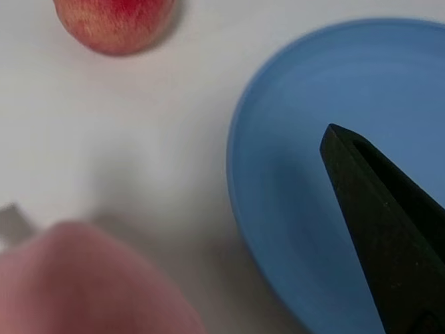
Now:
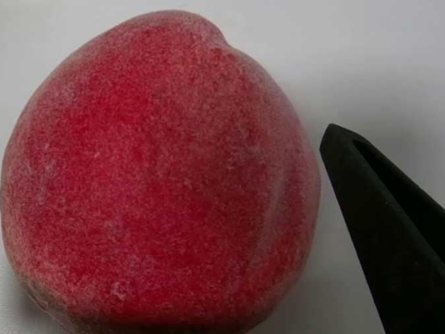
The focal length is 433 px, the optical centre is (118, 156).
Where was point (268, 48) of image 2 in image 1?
out of view
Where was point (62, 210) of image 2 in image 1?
out of view
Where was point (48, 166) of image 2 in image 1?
out of view
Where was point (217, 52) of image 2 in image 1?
out of view
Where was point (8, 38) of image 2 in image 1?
out of view
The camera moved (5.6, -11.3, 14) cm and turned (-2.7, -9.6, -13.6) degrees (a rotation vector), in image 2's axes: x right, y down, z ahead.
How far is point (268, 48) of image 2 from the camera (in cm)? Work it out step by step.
Same point in image 1: out of view, so can't triangulate
Depth ≈ 16.3 cm
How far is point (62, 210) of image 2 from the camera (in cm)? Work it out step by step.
Same point in image 1: out of view, so can't triangulate
Depth ≈ 7.4 cm
